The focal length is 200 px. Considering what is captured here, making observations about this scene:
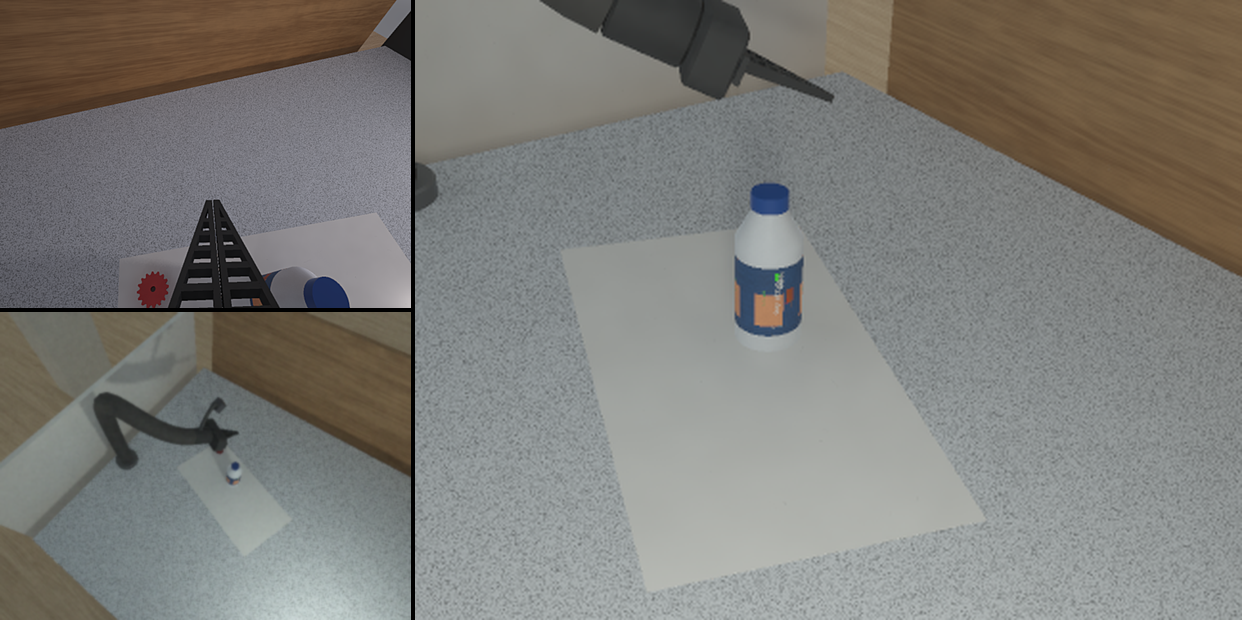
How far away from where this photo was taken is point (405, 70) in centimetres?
74.7

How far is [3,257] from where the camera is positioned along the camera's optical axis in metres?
0.249

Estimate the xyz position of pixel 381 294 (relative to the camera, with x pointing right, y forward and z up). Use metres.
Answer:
(0.250, 0.289, -0.200)

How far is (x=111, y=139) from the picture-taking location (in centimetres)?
37.4

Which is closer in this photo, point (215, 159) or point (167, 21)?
point (215, 159)

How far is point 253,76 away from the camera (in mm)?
570

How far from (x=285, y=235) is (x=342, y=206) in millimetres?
134

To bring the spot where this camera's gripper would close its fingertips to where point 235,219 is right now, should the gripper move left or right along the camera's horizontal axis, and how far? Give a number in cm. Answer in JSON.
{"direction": "right", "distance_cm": 4.2}

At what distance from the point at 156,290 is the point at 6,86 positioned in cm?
45.1

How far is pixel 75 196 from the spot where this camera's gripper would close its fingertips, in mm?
251

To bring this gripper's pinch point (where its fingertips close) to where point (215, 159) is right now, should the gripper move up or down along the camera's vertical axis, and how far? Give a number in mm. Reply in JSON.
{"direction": "up", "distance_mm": 27}

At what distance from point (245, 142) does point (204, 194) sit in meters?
0.148

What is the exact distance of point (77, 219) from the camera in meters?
0.287

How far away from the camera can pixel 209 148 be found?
1.300 ft

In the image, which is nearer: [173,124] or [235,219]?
[235,219]

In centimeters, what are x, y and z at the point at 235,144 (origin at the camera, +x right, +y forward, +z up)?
(6.0, 41.3, 2.0)

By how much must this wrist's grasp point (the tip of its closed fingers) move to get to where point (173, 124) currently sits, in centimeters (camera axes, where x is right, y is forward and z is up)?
(-7.0, 26.3, 9.7)

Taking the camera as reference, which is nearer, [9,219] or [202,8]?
[9,219]

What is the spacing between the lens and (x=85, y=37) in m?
0.387

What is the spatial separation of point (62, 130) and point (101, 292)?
0.908 feet

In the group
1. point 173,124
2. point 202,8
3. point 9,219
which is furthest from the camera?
point 202,8

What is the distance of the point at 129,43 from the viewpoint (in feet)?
1.421

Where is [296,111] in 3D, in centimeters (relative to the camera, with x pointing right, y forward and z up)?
(22.6, 50.5, 10.4)

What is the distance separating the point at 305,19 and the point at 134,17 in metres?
0.527

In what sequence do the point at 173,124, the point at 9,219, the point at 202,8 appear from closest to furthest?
the point at 9,219
the point at 173,124
the point at 202,8

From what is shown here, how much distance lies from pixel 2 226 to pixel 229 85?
501 millimetres

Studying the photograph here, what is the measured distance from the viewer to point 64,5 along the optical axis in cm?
33.7
